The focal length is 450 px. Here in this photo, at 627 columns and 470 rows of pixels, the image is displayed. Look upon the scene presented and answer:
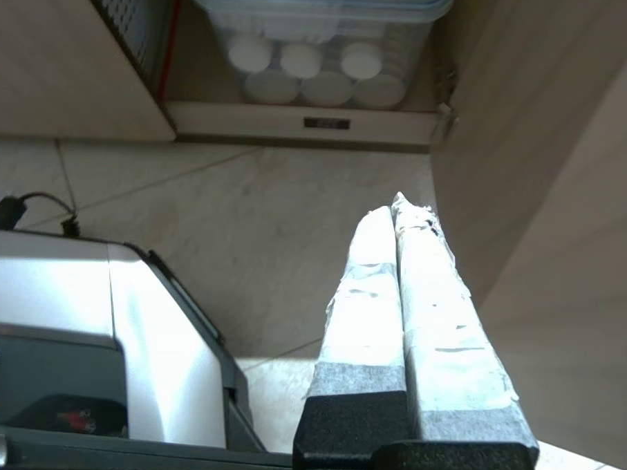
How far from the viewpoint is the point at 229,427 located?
445 mm

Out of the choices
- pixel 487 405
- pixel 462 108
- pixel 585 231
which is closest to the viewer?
pixel 487 405

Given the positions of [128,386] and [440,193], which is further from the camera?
[440,193]

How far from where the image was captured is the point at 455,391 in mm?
72

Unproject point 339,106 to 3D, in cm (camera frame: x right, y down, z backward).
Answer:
(4.0, -19.0, -66.3)

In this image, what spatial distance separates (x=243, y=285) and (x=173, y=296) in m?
0.251

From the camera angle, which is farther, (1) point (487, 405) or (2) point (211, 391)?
(2) point (211, 391)

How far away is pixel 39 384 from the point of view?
44.0 centimetres

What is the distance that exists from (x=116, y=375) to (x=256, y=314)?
271 mm

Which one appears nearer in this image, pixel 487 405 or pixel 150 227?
pixel 487 405

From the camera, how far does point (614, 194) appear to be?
271mm

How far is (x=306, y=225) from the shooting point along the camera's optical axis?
0.734m

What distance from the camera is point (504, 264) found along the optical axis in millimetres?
451

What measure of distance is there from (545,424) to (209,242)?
53.5cm

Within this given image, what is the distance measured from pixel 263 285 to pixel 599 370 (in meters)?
0.495

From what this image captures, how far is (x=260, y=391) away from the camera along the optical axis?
664 mm

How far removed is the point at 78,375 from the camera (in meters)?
0.442

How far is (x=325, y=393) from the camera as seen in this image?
7.6 cm

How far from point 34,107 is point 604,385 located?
745 mm

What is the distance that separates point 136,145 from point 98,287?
0.391 m

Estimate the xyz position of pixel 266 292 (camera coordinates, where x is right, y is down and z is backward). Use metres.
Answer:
(-0.072, 0.089, -0.705)

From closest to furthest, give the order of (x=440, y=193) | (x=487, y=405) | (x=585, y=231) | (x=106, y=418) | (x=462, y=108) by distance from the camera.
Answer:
(x=487, y=405)
(x=585, y=231)
(x=106, y=418)
(x=462, y=108)
(x=440, y=193)

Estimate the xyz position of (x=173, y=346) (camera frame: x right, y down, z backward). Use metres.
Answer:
(-0.135, 0.109, -0.449)
